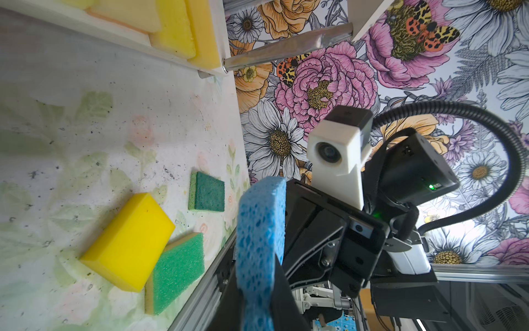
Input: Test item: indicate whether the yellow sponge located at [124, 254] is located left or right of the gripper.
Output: Left.
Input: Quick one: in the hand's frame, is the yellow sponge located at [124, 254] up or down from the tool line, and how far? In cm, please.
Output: Down by 8.9 cm.
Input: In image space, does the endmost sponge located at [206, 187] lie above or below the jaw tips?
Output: Above.
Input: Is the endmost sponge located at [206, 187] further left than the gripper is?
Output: Yes.
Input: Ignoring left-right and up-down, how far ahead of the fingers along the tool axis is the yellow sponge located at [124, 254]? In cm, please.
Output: Approximately 7.5 cm.
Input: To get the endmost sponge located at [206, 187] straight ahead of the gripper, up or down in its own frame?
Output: Down.
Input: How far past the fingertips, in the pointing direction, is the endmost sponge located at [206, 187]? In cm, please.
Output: Approximately 26.3 cm.
